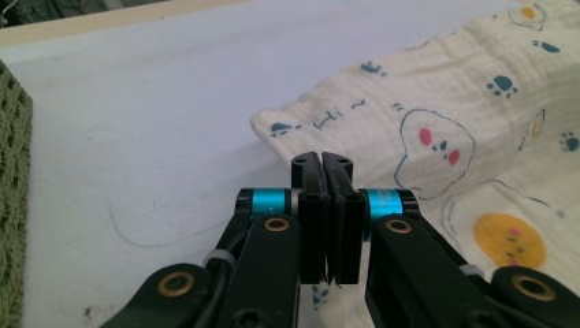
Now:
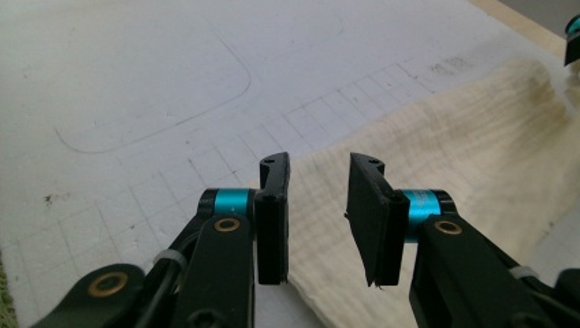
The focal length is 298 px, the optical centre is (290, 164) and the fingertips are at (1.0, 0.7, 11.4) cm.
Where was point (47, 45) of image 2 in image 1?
[117, 101]
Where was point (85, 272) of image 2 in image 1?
out of view
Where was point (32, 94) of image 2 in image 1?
[93, 161]
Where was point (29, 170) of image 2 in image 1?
[74, 266]
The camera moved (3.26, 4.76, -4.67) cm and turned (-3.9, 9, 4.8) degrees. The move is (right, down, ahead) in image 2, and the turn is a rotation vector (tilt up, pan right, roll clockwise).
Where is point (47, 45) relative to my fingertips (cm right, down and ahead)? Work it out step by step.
Match in image 1: (117, 101)
Lens distortion: small
With the camera's turn undone = (117, 101) rotated by (3.9, -9, -4.8) degrees = (37, 90)
Disparity in y = 90 - 45 = 45 px
Pixels from centre = 90 - 164 = -74 px
Depth = (focal length · move down - pixels from centre · move ahead) / disparity = (298 · 4.76 - (-74) · (-4.67)) / 45 = (1418.48 - 345.58) / 45 = 1072.9 / 45 = 23.8 cm
Right of the camera ≈ -19.6 cm
Down from the camera ≈ -9.6 cm
From the fingertips = (right, down, depth) - fingertips = (-19.6, -9.6, 23.8) - (1.0, 0.7, 11.4) = (-20.6, -10.3, 12.4) cm
Between the fingers? no
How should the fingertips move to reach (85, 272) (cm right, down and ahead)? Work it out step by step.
Match in image 1: out of view, so can't triangulate
Estimated depth ≈ 15.3 cm
Right of the camera = (x - centre x) · depth / focal length = (85 - 290) · 15.3 / 298 = -10.5 cm
Down from the camera = (y - centre y) · depth / focal length = (272 - 164) · 15.3 / 298 = 5.5 cm
From the fingertips = (right, down, depth) - fingertips = (-10.5, 5.5, 15.3) - (1.0, 0.7, 11.4) = (-11.5, 4.8, 3.9) cm
Between the fingers? no
